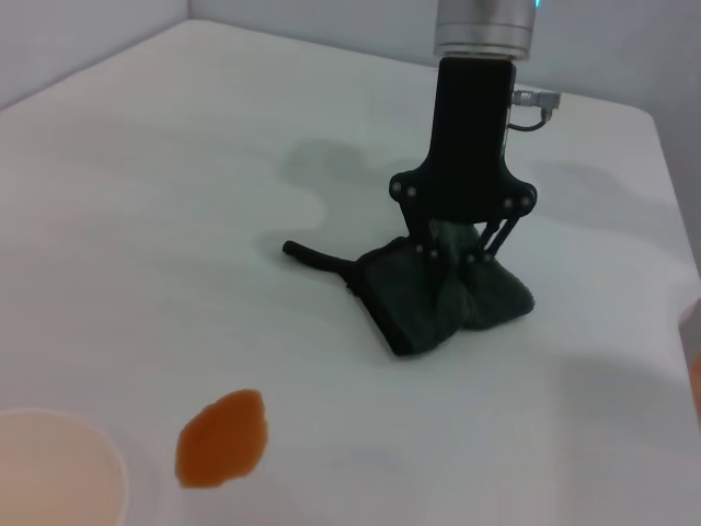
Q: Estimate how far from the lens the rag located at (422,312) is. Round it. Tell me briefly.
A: The camera sees the rag located at (422,312) at a depth of 16 in.
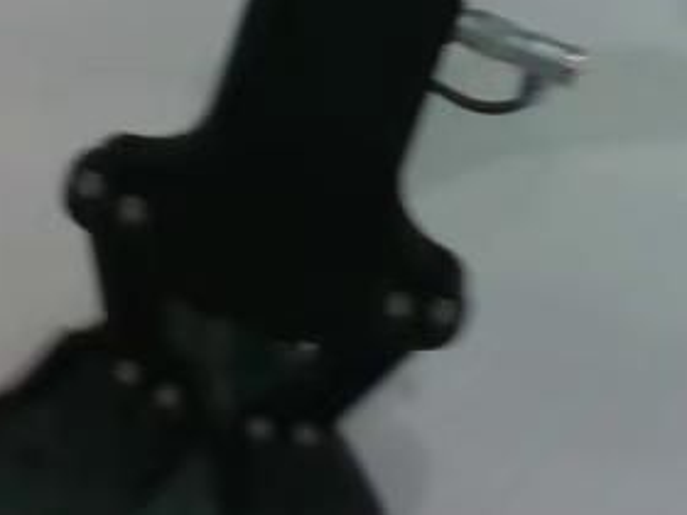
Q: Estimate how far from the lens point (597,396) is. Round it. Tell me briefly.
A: The camera sees point (597,396) at a depth of 16 in.
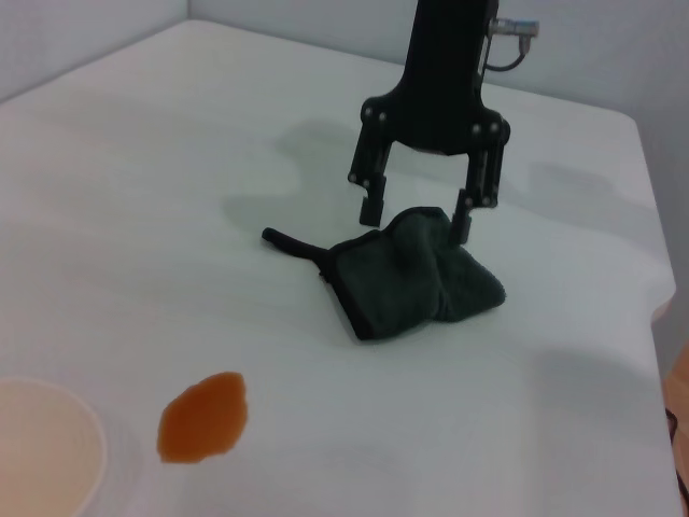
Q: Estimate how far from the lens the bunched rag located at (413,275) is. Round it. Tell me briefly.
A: The camera sees the bunched rag located at (413,275) at a depth of 17 in.
